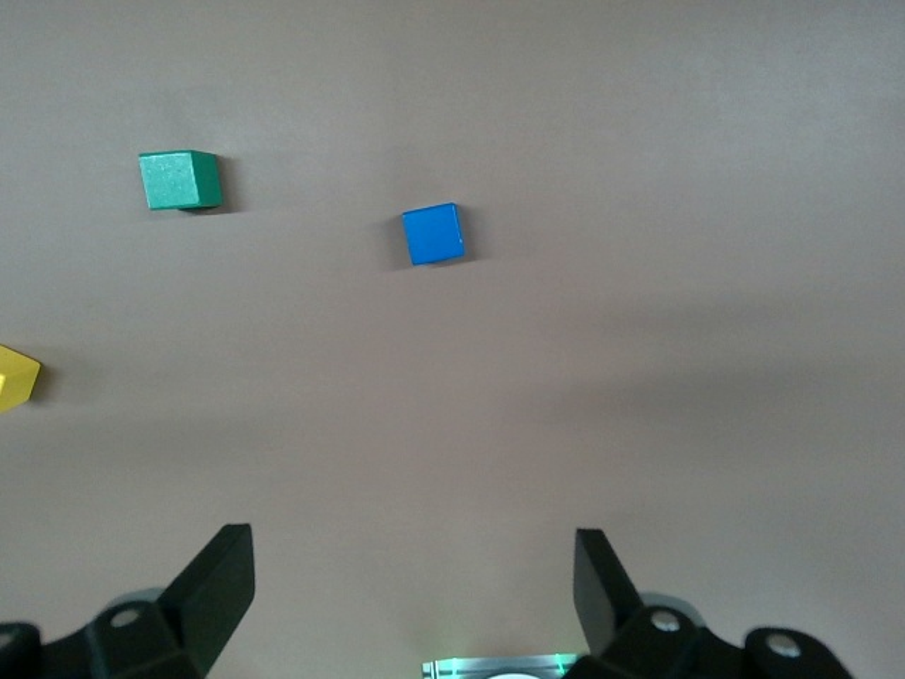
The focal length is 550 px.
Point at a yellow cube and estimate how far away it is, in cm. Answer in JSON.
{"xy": [20, 368], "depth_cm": 56.5}
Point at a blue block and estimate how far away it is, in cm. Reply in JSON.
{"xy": [431, 227], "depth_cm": 48.9}
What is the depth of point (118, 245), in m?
0.561
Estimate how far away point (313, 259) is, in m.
0.565
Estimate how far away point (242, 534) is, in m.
0.142
